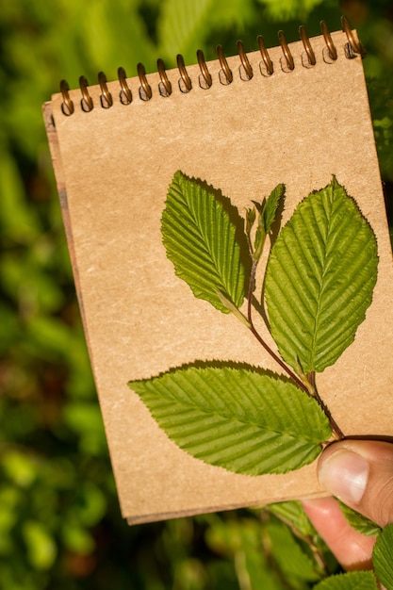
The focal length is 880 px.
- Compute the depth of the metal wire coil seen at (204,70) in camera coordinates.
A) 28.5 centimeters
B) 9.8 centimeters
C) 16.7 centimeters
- A
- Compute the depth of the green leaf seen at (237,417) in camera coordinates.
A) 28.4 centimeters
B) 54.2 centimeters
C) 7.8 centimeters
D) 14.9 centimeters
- A
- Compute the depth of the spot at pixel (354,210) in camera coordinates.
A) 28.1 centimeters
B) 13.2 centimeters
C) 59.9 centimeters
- A
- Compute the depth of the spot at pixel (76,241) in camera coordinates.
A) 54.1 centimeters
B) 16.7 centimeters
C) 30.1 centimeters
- C
